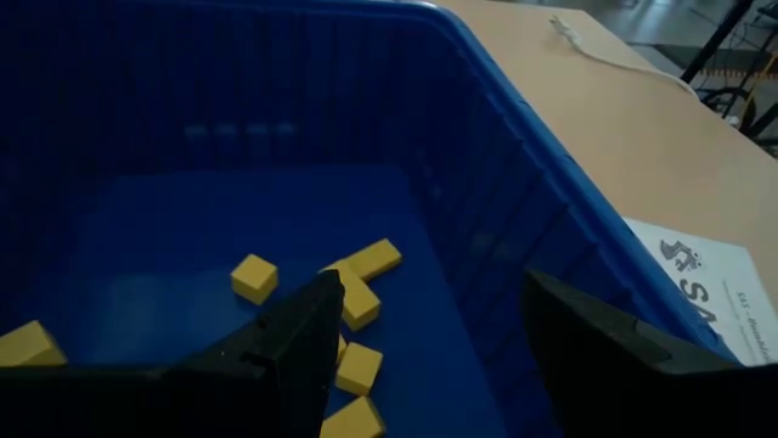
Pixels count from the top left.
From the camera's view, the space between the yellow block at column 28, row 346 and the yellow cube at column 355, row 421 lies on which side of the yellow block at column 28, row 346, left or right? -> right
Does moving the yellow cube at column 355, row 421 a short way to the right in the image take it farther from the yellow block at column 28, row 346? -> yes
